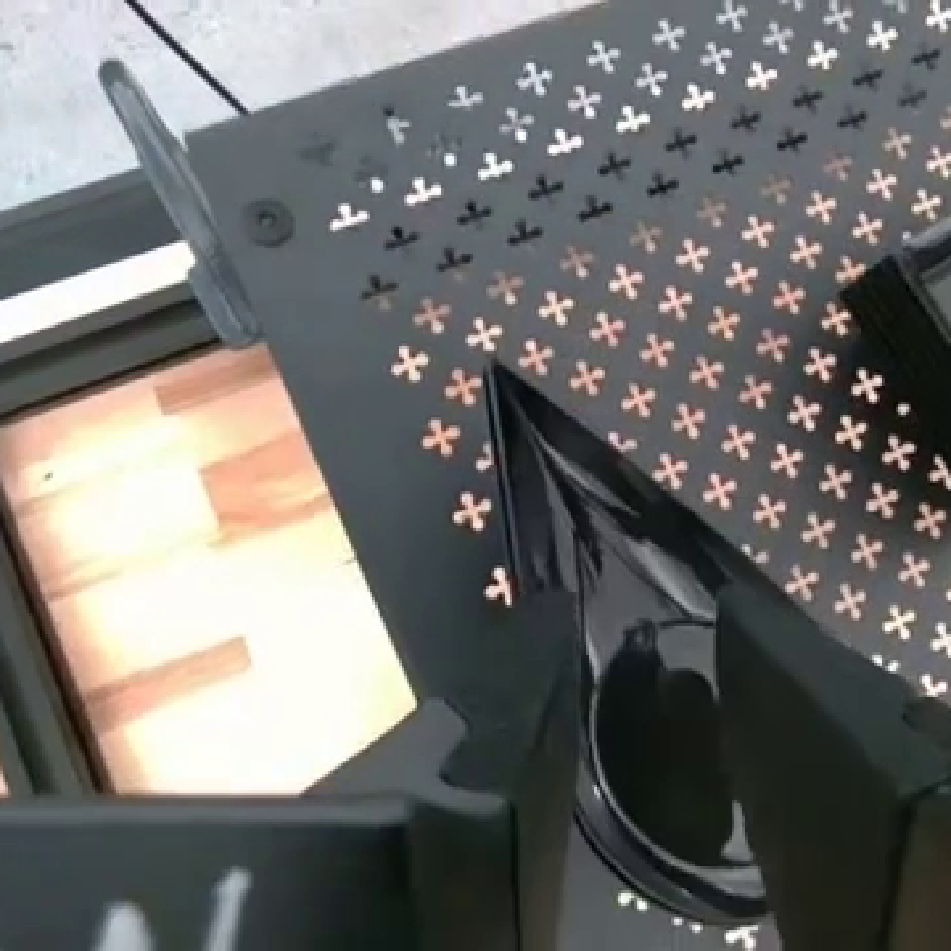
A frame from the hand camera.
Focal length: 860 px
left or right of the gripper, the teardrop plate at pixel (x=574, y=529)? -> left
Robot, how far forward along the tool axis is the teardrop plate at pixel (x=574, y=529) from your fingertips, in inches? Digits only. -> 2.1
